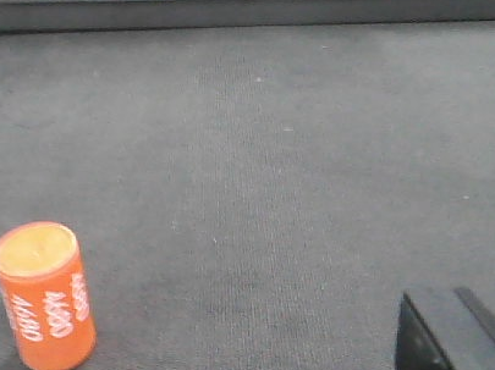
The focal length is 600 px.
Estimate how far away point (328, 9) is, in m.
0.823
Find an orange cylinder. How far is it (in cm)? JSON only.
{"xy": [37, 258], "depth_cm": 33.5}
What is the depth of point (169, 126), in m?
0.619
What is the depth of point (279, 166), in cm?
54.7
